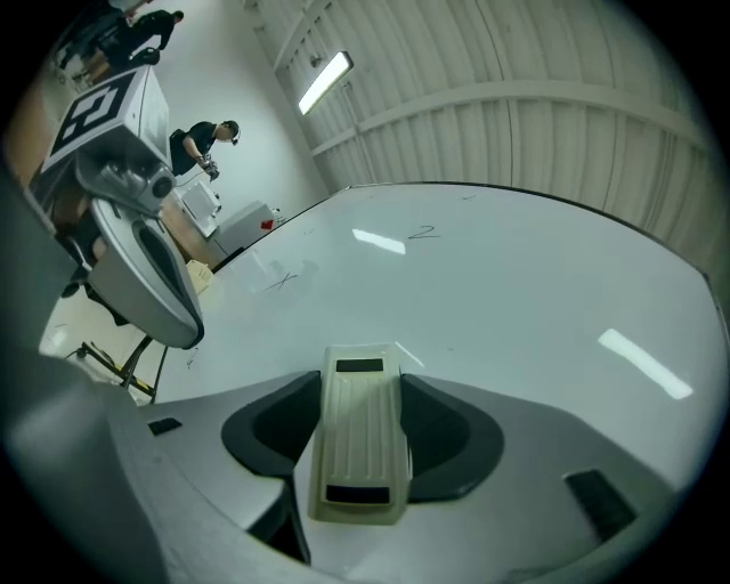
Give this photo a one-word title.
Whiteboard
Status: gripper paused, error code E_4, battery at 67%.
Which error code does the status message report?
The status message reports error code E_4.
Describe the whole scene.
A gripper holds a pale, ridged block with dark patches at its ends, in front of a large glossy white surface with a few dark marks on it. Another grey device with a black-and-white square marker is on the left, and people in dark clothes are in the background. The room has a white ribbed ceiling with a bright strip light.
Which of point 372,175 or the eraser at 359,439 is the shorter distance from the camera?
the eraser at 359,439
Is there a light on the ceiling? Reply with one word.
Yes
